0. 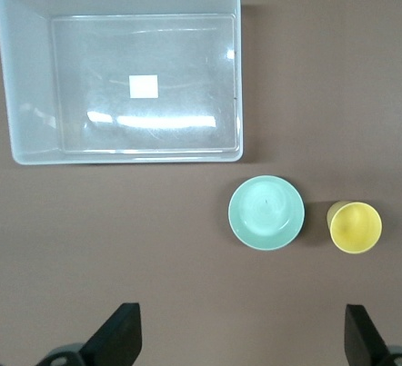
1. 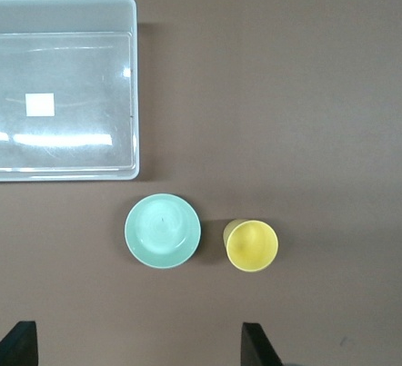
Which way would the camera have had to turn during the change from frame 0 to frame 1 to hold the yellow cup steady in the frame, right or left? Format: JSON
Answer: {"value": "left"}
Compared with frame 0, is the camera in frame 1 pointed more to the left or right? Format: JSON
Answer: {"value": "right"}
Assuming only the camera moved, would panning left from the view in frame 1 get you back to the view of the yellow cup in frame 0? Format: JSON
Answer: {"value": "yes"}
